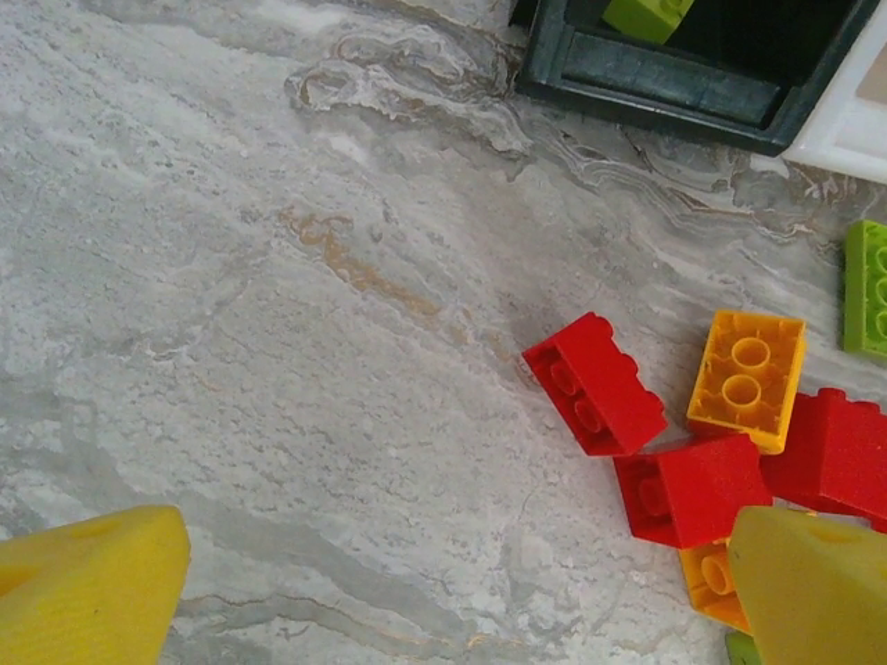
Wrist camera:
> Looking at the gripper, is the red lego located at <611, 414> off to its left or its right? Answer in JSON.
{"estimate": "right"}
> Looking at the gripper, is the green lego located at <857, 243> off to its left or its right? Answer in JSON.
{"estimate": "right"}
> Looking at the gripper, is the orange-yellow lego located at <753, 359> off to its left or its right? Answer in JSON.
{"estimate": "right"}
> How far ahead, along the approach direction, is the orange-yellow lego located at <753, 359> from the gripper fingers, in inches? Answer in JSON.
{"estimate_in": 4.6}
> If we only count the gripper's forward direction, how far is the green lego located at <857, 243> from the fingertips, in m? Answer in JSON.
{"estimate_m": 0.175}
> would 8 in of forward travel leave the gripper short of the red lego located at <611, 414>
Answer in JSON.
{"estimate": false}
